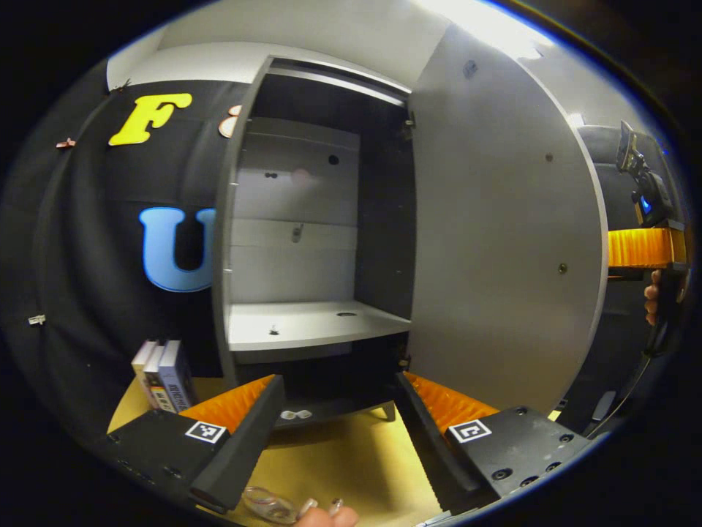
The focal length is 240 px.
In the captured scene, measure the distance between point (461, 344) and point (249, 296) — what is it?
1.723 ft

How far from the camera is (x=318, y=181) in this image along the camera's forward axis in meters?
0.659

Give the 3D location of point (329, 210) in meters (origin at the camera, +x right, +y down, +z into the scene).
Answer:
(-0.063, -0.180, 0.679)

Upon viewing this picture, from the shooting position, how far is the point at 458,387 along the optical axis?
32.8cm

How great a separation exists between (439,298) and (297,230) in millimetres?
427

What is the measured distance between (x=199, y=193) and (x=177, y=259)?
0.251m

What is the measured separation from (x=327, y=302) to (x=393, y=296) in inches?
8.21

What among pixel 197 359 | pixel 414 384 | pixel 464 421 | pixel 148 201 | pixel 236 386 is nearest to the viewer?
pixel 464 421

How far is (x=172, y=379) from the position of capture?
27.9 cm

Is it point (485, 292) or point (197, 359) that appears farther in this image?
point (197, 359)

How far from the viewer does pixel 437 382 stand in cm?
37.6

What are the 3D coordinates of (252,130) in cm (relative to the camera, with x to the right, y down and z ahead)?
(-28.8, -45.7, 55.2)

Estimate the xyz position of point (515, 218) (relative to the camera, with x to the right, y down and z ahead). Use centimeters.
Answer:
(23.3, -7.2, 26.4)

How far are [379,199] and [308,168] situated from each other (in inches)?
9.65

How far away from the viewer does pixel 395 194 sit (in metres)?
0.536

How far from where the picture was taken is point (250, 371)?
53.4cm

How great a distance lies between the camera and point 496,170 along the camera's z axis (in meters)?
0.282

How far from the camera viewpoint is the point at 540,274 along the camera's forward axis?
0.232 m

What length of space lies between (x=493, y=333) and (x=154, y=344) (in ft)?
2.159

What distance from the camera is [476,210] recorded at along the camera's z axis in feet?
1.074

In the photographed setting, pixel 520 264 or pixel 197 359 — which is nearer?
pixel 520 264

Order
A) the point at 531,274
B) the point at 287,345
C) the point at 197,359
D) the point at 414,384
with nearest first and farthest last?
1. the point at 414,384
2. the point at 531,274
3. the point at 287,345
4. the point at 197,359

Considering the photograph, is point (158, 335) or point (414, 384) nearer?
point (414, 384)
